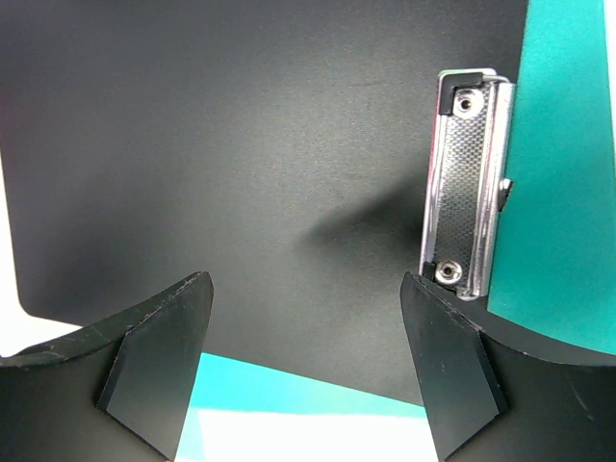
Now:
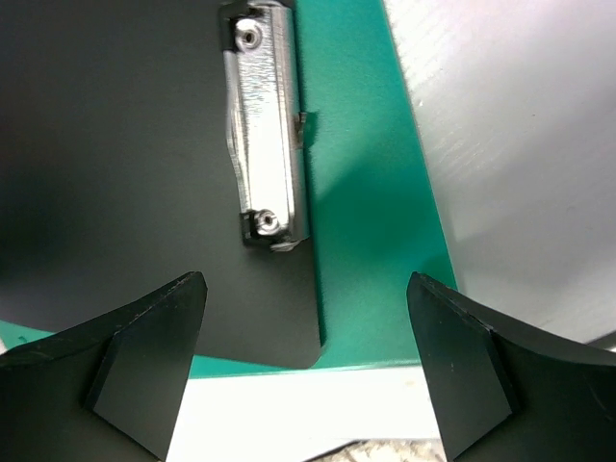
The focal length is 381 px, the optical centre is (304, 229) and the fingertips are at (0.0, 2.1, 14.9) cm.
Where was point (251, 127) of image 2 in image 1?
[451, 185]
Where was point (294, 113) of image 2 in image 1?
[499, 178]
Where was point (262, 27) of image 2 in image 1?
[483, 98]
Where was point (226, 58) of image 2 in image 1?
[441, 120]
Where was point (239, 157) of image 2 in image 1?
[431, 209]
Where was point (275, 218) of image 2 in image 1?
[456, 270]
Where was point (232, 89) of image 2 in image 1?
[439, 148]
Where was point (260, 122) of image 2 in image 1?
[461, 181]
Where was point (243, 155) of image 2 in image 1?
[435, 208]
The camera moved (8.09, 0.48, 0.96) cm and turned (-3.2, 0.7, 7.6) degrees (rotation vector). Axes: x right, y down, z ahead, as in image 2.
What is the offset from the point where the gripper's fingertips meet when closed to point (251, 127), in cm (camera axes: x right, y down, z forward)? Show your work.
Match in image 1: (451, 185)
Lens distortion: small
Without the rotation = (451, 185) rotated by (3.2, -0.7, -7.6) degrees = (439, 145)
Disparity in x = 439 - 251 = 188 px
Pixels from centre = 439 - 304 = 135 px
Depth = (focal length * move right - pixels from centre * move ahead) / disparity = (381 * 8.09 - 135 * 0.96) / 188 = (3082.29 - 129.6) / 188 = 2952.69 / 188 = 15.7 cm
Right of the camera = (x - centre x) * depth / focal length = (251 - 304) * 15.7 / 381 = -2.2 cm
Down from the camera = (y - centre y) * depth / focal length = (127 - 229) * 15.7 / 381 = -4.2 cm
Offset = (right, down, depth) - fingertips = (-2.2, -4.2, 15.7) - (0.0, 2.1, 14.9) = (-2.2, -6.3, 0.8) cm
Between the fingers? no
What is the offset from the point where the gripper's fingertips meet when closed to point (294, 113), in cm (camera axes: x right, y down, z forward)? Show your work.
Match in image 1: (499, 178)
Lens distortion: small
Without the rotation = (499, 178) rotated by (3.2, -0.7, -7.6) degrees = (485, 131)
Disparity in x = 485 - 294 = 191 px
Pixels from centre = 485 - 304 = 181 px
Depth = (focal length * move right - pixels from centre * move ahead) / disparity = (381 * 8.09 - 181 * 0.96) / 191 = (3082.29 - 173.76) / 191 = 2908.53 / 191 = 15.2 cm
Right of the camera = (x - centre x) * depth / focal length = (294 - 304) * 15.2 / 381 = -0.4 cm
Down from the camera = (y - centre y) * depth / focal length = (113 - 229) * 15.2 / 381 = -4.6 cm
Offset = (right, down, depth) - fingertips = (-0.4, -4.6, 15.2) - (0.0, 2.1, 14.9) = (-0.4, -6.7, 0.3) cm
Between the fingers? no
